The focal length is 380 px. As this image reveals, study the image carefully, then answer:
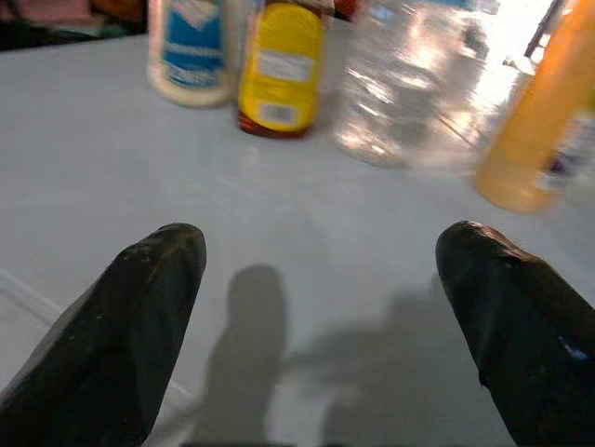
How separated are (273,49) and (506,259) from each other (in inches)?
7.83

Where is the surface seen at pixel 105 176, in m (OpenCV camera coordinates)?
(-0.100, -0.024, 0.191)

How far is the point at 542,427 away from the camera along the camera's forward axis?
6.4 cm

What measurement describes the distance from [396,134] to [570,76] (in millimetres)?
96

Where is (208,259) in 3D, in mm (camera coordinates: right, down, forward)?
(-39, 15, 156)

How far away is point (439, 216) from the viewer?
8.71 inches

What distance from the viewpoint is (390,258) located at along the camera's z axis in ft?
0.590

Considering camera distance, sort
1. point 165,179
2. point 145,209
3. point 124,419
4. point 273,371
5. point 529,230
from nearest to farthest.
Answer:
point 124,419, point 273,371, point 145,209, point 165,179, point 529,230

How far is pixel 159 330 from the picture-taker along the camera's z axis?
0.072 metres

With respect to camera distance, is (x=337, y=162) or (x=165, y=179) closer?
(x=165, y=179)

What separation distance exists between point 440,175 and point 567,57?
0.096 meters

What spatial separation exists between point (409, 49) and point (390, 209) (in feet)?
0.308

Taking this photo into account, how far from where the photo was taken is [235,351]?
0.126 metres

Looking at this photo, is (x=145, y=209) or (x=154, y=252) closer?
(x=154, y=252)

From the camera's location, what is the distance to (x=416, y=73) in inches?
8.95

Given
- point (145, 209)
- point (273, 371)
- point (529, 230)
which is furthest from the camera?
point (529, 230)

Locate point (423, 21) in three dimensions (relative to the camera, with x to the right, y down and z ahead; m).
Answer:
(0.067, -0.112, 0.209)

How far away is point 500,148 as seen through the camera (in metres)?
0.238

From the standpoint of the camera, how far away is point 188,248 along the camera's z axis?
89 mm

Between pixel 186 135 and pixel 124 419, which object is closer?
pixel 124 419

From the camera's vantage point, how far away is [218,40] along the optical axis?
25.9cm

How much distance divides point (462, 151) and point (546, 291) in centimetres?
27.0

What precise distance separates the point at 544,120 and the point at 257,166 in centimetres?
16.7
